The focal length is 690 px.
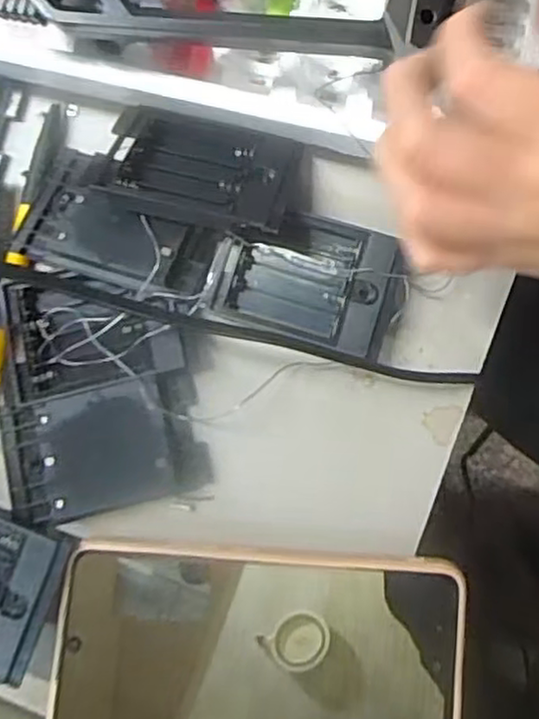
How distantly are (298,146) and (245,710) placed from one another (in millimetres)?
232

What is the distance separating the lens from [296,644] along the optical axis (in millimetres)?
312

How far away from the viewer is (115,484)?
12.54 inches

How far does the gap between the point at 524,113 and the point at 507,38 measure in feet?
0.438

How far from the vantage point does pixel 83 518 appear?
330 millimetres

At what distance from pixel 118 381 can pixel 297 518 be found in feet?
0.319

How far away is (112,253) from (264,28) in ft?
0.375

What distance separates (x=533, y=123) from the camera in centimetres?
17.6

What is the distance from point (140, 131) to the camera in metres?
0.303

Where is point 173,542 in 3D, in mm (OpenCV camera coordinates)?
(-37, 70, 321)

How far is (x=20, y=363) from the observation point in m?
0.324

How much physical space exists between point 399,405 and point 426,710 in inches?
4.74

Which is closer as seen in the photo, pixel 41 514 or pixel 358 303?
pixel 358 303

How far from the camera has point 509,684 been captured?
0.638 meters

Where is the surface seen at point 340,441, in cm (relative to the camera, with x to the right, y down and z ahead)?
(3.3, 3.2, 32.0)

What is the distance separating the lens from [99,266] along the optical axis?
0.994ft

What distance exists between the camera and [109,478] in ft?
1.040

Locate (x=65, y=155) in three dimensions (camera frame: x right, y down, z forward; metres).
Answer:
(-0.093, -0.097, 0.321)

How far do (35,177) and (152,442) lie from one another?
12.9 cm
